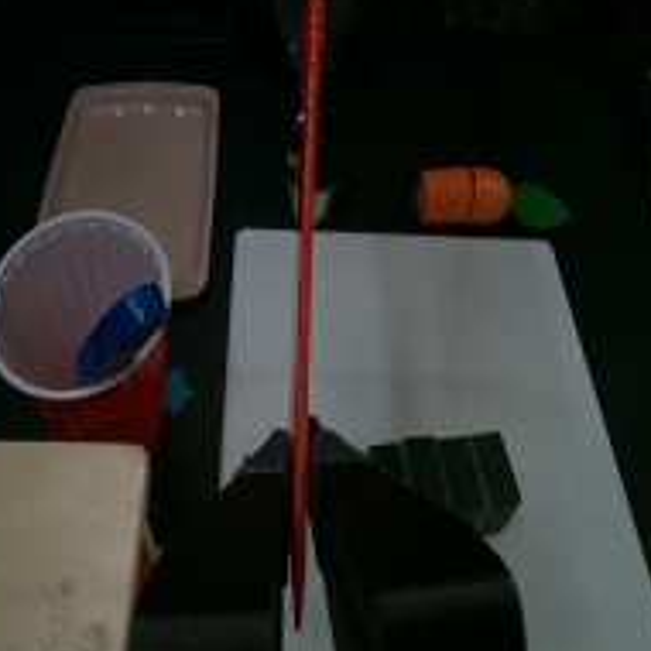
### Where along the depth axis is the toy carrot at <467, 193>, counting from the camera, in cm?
about 47.6 cm

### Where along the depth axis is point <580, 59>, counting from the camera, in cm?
about 65.9 cm

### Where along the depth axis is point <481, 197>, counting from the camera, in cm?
about 47.7 cm

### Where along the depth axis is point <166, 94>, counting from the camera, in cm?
about 54.9 cm

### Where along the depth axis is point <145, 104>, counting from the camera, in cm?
about 55.0 cm

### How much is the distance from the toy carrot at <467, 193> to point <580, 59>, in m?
about 0.294 m

